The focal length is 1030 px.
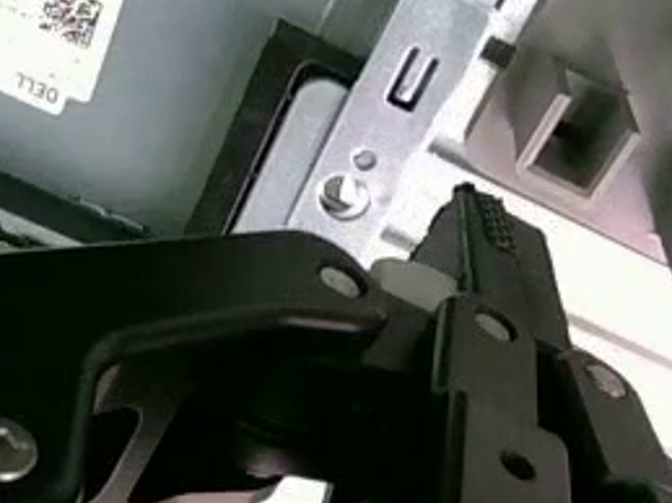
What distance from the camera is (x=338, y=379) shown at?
11.0 cm

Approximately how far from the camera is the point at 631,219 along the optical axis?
372 mm

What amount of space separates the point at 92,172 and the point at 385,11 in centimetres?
6.8

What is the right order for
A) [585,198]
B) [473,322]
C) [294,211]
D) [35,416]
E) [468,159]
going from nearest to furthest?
[35,416]
[473,322]
[294,211]
[585,198]
[468,159]

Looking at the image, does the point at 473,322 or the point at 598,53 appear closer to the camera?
the point at 473,322

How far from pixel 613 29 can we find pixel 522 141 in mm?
52

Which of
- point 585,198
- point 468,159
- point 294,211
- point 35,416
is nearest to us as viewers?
point 35,416

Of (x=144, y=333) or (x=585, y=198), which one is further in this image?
(x=585, y=198)

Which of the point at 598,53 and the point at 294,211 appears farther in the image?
the point at 598,53

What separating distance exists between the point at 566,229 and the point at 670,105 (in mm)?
60

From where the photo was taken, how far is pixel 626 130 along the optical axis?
316 mm

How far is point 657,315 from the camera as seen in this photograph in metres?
0.395

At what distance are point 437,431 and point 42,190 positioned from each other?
14.0 centimetres

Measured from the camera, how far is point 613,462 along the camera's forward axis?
10.6 cm

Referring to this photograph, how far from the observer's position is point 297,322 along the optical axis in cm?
10.6

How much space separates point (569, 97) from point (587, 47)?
0.129 feet

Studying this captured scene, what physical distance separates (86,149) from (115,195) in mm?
11

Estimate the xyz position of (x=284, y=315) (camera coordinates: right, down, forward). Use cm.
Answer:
(-0.5, 0.7, 10.5)

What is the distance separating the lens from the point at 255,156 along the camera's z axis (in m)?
0.196

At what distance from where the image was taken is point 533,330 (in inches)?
5.02

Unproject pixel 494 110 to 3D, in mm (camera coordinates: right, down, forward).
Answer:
(55, -49, 357)

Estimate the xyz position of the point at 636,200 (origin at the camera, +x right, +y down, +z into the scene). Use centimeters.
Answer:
(10.9, -1.8, 36.8)

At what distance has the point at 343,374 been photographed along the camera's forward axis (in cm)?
11.0
